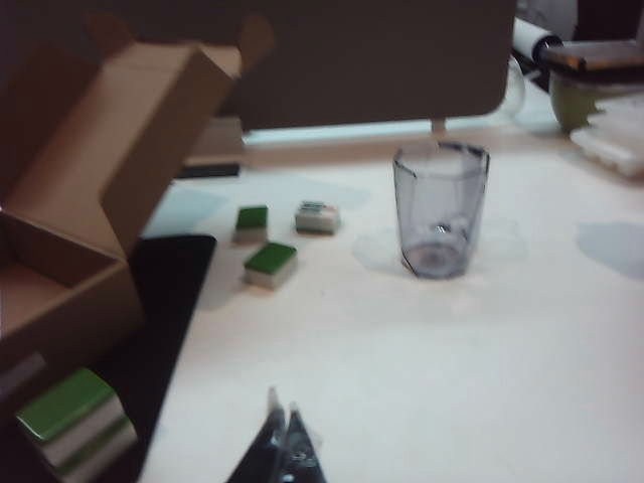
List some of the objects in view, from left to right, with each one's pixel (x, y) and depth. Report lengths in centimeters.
1. cardboard box: [89, 152]; 43.6 cm
2. black mat: [169, 273]; 44.4 cm
3. dark gray panel: [348, 60]; 69.1 cm
4. clear plastic cup: [440, 186]; 36.4 cm
5. white paper roll: [529, 39]; 109.3 cm
6. green bowl: [573, 100]; 66.4 cm
7. white egg carton: [614, 137]; 56.9 cm

